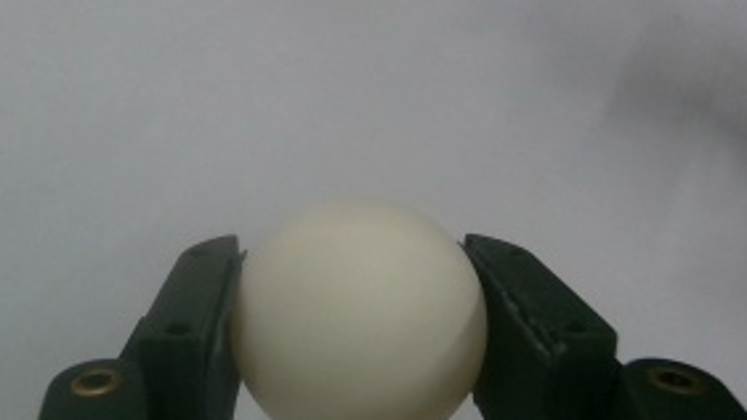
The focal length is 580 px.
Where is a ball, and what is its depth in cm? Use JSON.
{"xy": [357, 322], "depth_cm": 7.0}
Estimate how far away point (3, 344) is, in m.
0.16
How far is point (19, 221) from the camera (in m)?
0.18
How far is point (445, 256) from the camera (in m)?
0.08
